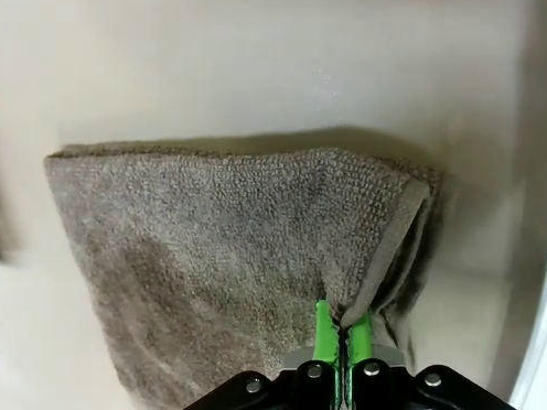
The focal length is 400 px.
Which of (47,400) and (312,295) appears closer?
(312,295)

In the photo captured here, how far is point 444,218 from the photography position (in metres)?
0.129

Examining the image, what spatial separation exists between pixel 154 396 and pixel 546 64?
23.3cm

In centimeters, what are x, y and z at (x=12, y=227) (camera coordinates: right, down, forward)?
(-14.8, 1.2, 19.6)

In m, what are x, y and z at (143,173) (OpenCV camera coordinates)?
(-0.048, -0.012, 0.144)

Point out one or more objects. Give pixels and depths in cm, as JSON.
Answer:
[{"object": "towel", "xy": [234, 252], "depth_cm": 14.7}]

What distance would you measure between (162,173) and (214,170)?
2.2 centimetres

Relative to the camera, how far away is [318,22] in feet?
0.376

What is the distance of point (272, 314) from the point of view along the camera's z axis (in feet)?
0.504

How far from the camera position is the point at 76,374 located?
0.788 feet

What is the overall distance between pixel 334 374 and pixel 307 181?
0.057m

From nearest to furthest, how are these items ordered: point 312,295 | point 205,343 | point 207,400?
point 207,400, point 312,295, point 205,343

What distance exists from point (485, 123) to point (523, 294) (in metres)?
0.068

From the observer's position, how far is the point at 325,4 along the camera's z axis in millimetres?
112

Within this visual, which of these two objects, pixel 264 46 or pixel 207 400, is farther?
pixel 264 46

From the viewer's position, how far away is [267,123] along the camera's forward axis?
13.3cm

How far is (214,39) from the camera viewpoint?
125mm

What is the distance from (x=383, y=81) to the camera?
0.117 metres
